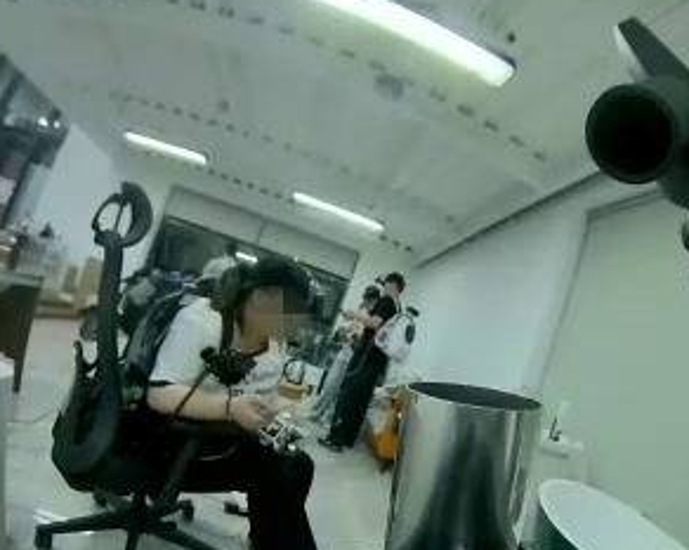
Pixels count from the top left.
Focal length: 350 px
[request] Could you tell me how far apart the surface at (319, 263) and the surface at (553, 114) really are? Answer in feet.
[reply] Around 12.1 feet
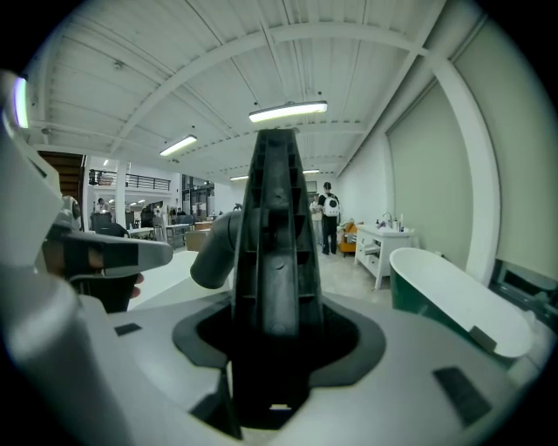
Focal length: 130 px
[request] Could you tell me how far apart the surface at (187, 241) and the surface at (388, 146) really are? Answer in feet.
[reply] Around 13.6 feet
